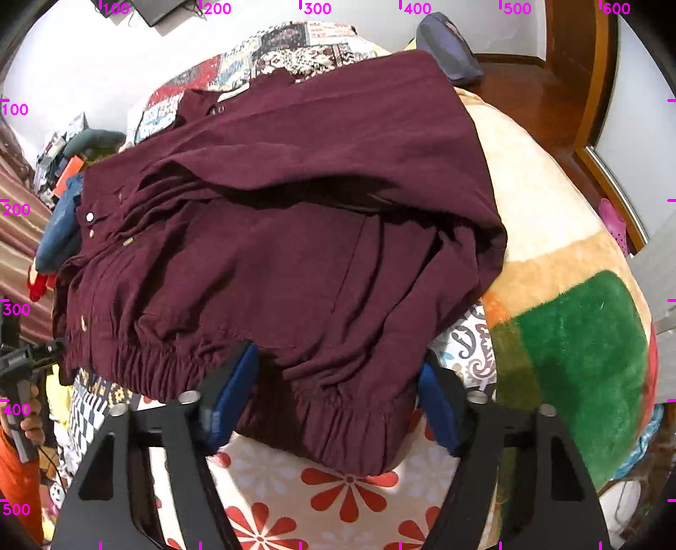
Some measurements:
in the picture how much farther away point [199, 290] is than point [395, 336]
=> 2.6 cm
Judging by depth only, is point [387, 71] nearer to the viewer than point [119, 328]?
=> no
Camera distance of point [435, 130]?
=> 13.7 cm
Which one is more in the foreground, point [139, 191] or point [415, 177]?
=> point [415, 177]
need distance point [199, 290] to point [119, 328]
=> 7.0 cm
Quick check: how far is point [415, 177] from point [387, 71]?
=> 16.2 cm
